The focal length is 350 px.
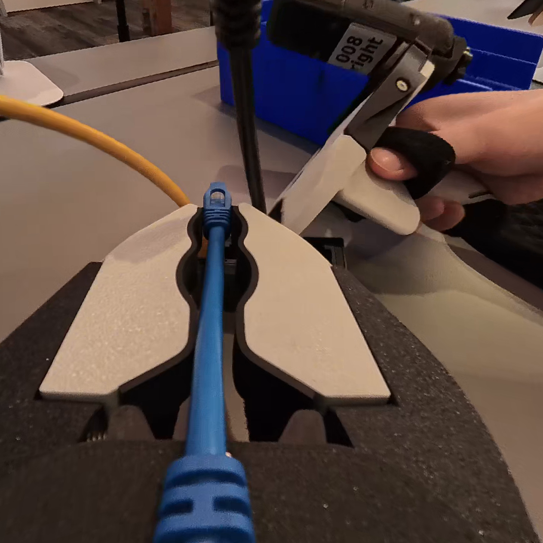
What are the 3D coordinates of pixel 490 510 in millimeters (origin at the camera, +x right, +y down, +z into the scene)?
(30, 33, 60)

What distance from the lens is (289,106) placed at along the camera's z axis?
362 millimetres

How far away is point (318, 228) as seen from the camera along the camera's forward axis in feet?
0.828

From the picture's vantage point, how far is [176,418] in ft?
0.578

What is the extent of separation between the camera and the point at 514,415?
21.8 centimetres

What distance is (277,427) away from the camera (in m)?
0.185

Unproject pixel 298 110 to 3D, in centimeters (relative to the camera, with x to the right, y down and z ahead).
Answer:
(2.5, -17.5, 35.9)

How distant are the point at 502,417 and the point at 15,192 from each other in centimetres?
36.5

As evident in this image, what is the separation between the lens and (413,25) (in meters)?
0.207

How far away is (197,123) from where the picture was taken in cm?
37.3

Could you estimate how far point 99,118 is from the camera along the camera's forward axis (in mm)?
350

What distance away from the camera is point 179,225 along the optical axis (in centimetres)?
10.8

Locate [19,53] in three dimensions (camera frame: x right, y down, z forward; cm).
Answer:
(-182.6, -158.6, 207.3)
